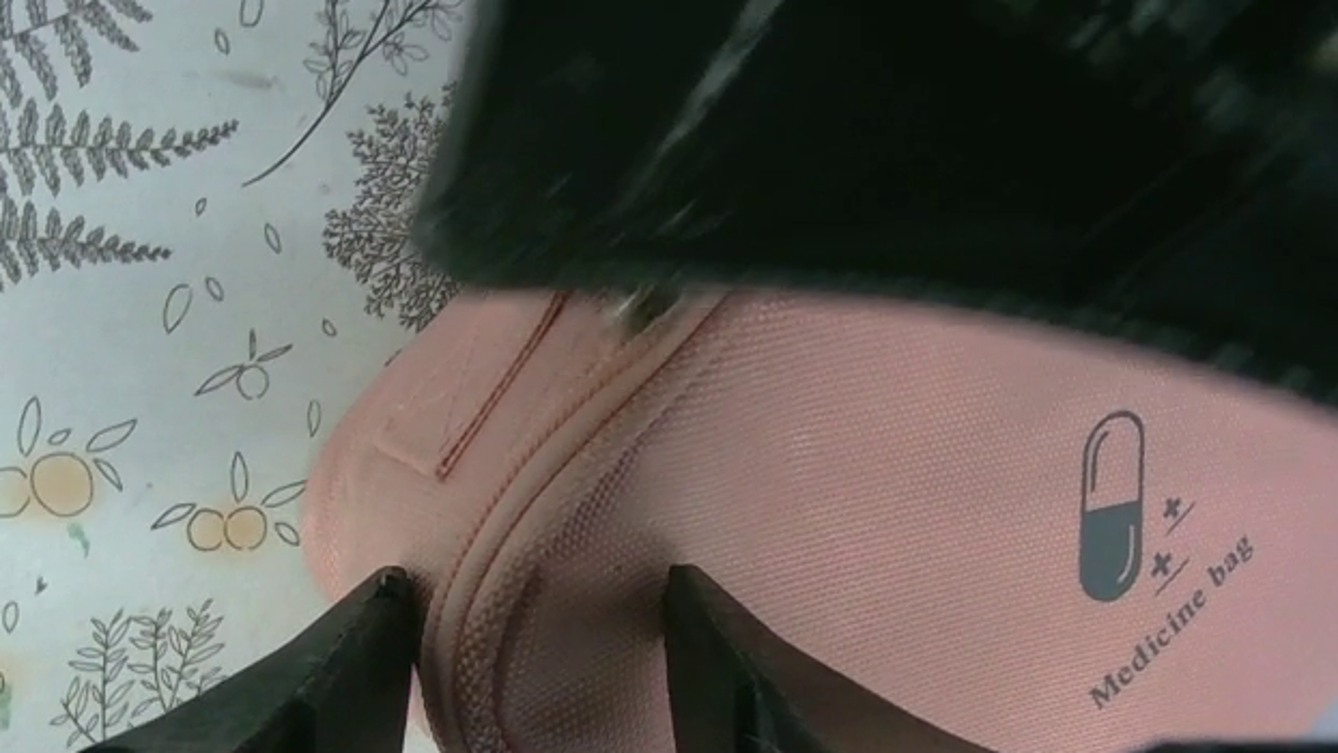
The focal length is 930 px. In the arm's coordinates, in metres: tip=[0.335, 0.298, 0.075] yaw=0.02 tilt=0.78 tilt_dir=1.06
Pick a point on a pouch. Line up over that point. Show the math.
Pouch: pixel (1068, 536)
Spot straight below the gripper: (537, 587)
Offset right in the picture ≈ 0.101 m
Offset up in the picture ≈ 0.000 m
Picture right, in the arm's axes = (cos(yaw), sin(yaw)) = (cos(0.02), sin(0.02)) = (1.000, 0.020)
Picture up, in the arm's axes = (-sin(yaw), cos(yaw)) = (-0.020, 1.000)
Move = offset right × picture right + offset up × picture up = 0.101 × (1.000, 0.020) + 0.000 × (-0.020, 1.000) = (0.101, 0.002) m
Goal = tip + move = (0.335, 0.298) + (0.101, 0.002) = (0.436, 0.300) m
Distance to move = √(0.101² + 0.002²) = 0.101 m
Lined up to begin with (within 0.02 m)? 0.101 ≥ 0.02, so no
